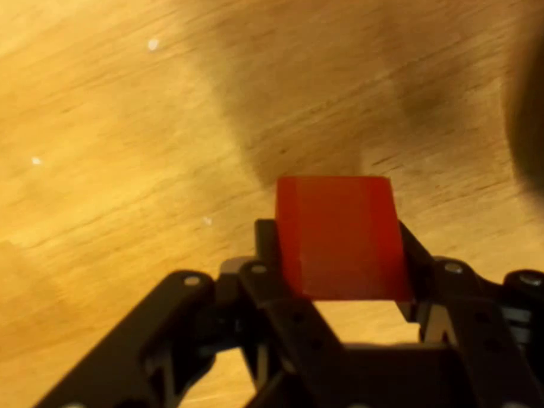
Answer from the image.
What does the red block measure across?
Answer:
Side to side, the width of the red block is about 0.042 m.
From where this photo was taken, how far away is the red block?
Answer:
The red block is at a depth of 0.147 m.
